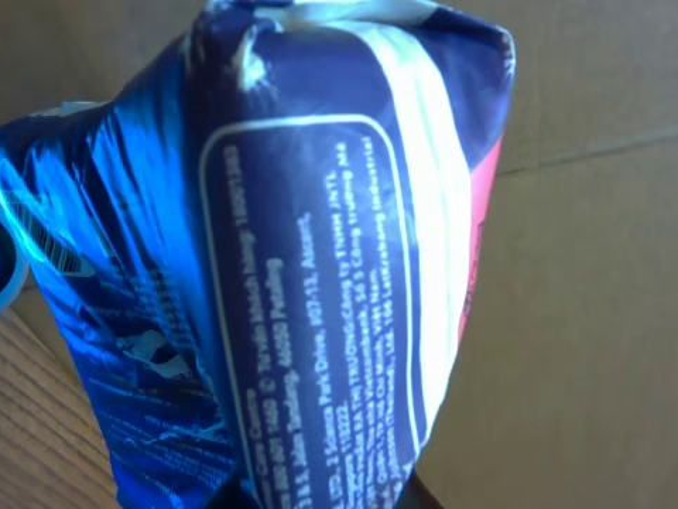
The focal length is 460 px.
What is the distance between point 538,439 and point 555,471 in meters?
0.049

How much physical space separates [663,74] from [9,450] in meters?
0.359

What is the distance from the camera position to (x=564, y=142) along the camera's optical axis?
0.721 feet

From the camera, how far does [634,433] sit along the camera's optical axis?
0.343 meters

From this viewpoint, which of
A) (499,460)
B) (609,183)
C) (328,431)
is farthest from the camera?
(499,460)

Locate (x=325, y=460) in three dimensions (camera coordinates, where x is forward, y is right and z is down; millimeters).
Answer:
(60, -2, 27)

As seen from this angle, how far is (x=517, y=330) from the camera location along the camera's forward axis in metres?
0.288

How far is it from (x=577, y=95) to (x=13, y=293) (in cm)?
24.2

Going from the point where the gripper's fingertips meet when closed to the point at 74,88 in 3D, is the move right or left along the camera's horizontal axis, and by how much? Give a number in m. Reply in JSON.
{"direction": "left", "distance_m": 0.119}

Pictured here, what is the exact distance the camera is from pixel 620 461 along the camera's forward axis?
0.363 meters

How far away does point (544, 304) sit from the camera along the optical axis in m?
0.276

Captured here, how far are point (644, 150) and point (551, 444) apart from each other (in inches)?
9.22

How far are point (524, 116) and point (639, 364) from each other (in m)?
0.194

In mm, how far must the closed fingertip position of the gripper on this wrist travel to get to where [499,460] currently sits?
327

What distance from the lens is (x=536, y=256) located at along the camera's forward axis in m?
0.257

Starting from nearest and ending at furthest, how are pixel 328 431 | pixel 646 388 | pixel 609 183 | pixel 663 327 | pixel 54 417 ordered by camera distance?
pixel 328 431 → pixel 609 183 → pixel 54 417 → pixel 663 327 → pixel 646 388

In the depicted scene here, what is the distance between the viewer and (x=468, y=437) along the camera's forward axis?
0.351 m

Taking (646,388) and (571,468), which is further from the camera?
(571,468)

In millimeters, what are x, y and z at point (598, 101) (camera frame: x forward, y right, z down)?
(208, 116, -69)

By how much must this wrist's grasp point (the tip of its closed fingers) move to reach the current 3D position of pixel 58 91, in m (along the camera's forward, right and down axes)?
(0.111, -0.126, -0.110)

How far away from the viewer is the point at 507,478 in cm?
38.1

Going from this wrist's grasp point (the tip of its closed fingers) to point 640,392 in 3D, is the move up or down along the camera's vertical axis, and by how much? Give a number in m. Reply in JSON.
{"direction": "down", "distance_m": 0.059}

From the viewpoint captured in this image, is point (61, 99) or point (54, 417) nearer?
point (61, 99)

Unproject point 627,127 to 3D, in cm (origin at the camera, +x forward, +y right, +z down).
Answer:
(21.5, 13.3, -5.9)

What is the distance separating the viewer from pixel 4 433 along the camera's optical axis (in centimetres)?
22.7
